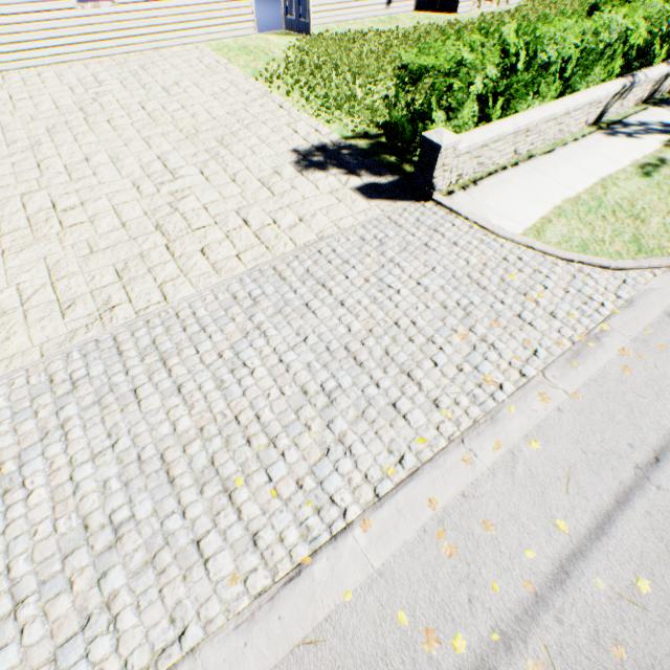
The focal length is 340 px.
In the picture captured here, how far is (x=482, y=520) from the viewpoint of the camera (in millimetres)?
2900

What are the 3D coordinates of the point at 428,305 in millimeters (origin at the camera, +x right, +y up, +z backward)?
(1202, 383, -4297)

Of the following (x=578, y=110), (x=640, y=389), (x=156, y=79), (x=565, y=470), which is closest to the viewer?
(x=565, y=470)

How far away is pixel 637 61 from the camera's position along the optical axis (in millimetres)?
8000

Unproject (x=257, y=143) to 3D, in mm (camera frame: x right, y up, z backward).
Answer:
(-1581, 3874, -6793)

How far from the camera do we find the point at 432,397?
357 centimetres

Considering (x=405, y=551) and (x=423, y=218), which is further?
(x=423, y=218)

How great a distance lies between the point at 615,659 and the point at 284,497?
8.79 ft

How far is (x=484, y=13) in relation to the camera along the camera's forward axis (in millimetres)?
14078

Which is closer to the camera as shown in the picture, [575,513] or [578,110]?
[575,513]

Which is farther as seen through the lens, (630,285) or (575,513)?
(630,285)

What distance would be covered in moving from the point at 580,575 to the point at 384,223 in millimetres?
4726

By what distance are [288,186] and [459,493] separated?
5.33 metres

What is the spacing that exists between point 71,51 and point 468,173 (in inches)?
432

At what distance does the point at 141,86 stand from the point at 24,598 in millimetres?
10325

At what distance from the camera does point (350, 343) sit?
389 centimetres

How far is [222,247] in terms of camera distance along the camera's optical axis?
16.1 feet

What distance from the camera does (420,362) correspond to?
380cm

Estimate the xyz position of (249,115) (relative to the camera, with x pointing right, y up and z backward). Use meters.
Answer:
(-1.92, 4.94, -7.55)

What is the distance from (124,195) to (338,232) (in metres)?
3.69

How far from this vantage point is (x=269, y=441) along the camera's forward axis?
10.5ft

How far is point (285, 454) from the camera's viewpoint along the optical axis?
3139 mm

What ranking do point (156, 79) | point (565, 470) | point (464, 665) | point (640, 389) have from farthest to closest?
1. point (156, 79)
2. point (640, 389)
3. point (565, 470)
4. point (464, 665)
